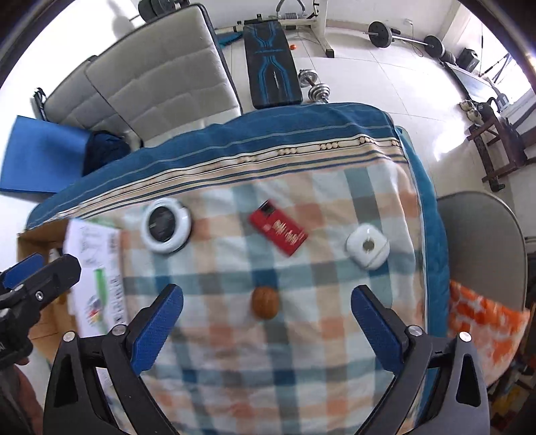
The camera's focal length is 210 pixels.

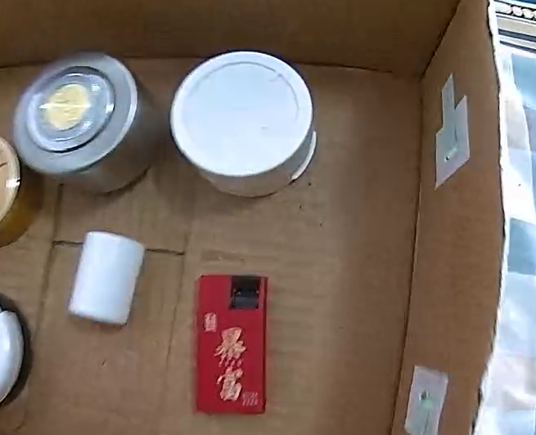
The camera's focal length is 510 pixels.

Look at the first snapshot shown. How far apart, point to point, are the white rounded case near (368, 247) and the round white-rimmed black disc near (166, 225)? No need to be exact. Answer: ~25 cm
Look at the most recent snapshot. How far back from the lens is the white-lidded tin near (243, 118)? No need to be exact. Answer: ~23 cm
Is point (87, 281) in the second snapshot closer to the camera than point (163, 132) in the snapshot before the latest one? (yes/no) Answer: yes
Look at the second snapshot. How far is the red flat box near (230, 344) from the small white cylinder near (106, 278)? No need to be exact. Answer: ~7 cm
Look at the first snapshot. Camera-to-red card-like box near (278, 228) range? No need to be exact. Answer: ~24 cm
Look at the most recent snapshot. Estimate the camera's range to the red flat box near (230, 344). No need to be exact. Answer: ~23 cm
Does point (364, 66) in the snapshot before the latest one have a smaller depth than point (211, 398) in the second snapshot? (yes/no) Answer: no
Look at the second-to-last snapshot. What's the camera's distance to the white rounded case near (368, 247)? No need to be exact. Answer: ~22 cm
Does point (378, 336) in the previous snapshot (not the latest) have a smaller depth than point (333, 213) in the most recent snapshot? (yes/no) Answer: yes
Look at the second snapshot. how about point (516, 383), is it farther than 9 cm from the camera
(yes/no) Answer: yes
